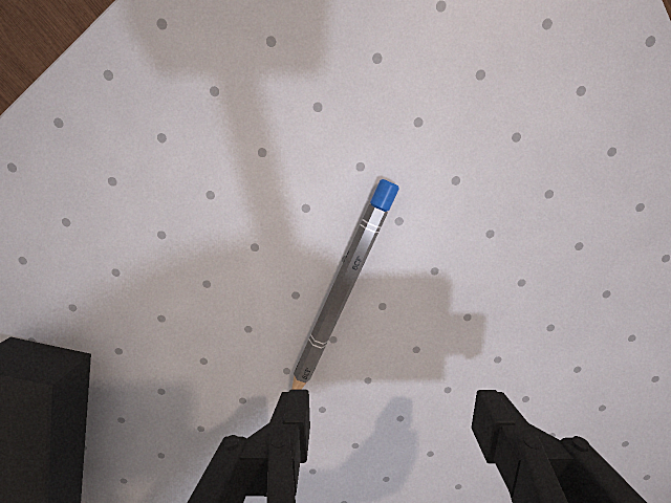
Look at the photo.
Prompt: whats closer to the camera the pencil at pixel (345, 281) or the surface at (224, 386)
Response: pencil at pixel (345, 281)

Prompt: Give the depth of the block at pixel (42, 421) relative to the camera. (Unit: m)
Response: 0.157

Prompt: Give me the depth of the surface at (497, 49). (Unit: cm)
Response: 14.0

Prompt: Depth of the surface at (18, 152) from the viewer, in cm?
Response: 15.0

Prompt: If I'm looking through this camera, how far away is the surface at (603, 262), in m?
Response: 0.166

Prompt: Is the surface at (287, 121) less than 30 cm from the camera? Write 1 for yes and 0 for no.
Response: 1

